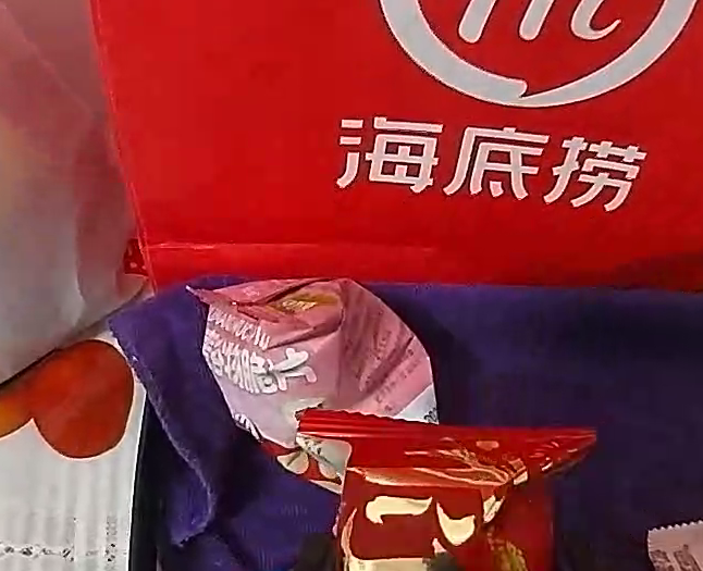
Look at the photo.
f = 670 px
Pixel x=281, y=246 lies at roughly 9 inches from the camera.
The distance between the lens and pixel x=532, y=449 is 4 inches.
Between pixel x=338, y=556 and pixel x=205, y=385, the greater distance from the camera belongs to pixel x=205, y=385.
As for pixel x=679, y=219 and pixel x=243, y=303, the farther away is pixel x=679, y=219.
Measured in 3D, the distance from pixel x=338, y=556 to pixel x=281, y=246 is 5 inches.
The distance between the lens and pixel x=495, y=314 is 9 inches.
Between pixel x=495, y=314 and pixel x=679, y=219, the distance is 3 inches.
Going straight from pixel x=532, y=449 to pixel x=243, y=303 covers 4 inches.
